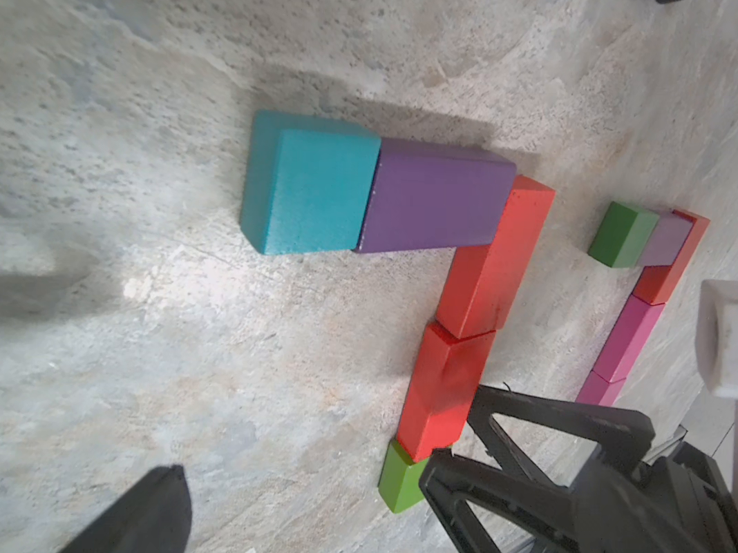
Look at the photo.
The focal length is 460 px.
- How far above or below the gripper's pointing line is the teal block seen at (312, 156) in the wrist camera image? (in millimeters) Use signs: + is up.
= 52
- If the gripper moves 100 mm in the direction it points, is it still short of the green block seen at (630, 222), or not? Yes or no?
= Yes
- Is 60 mm more than the distance from the fingertips to the red block seen at (487, 271)? Yes or no?
= No
- Up-down offset from the TCP line to the purple block seen at (441, 188), per the wrist camera? (in millimeters) Count up as positive.
= 34
- Relative to my fingertips, how far to the side is the purple block seen at (441, 188)? (in millimeters) Count left as positive.
= -16
- What forward advance puts the fingertips level with the purple block seen at (441, 188)? (in millimeters)
= 63
